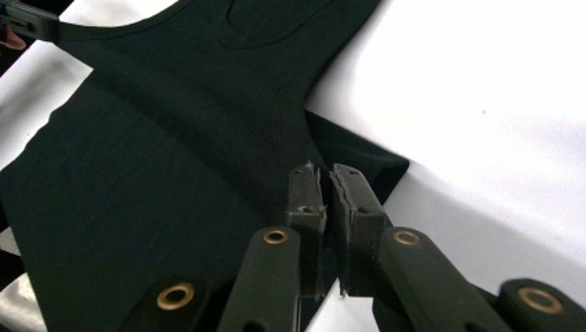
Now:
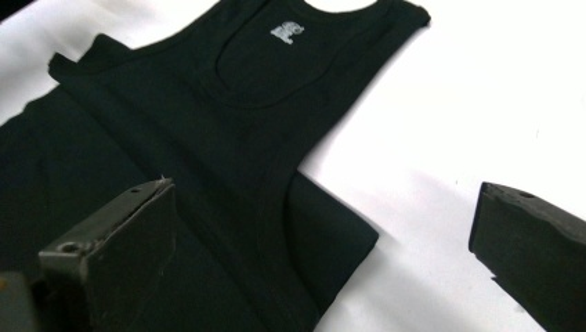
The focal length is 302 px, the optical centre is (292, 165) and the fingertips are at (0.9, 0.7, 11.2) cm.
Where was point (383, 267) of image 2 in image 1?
[416, 190]
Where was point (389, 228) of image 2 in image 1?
[415, 159]
